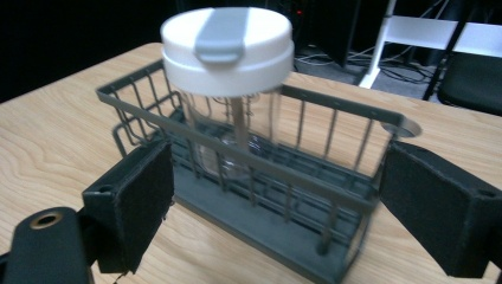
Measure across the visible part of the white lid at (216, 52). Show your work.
Physical span ≈ 7.7 cm
Endpoints: (162, 52), (293, 52)
Apparent span = 293 - 162 = 131 px
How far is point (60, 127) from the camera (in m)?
0.354
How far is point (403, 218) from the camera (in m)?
0.083
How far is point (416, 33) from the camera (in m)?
1.465
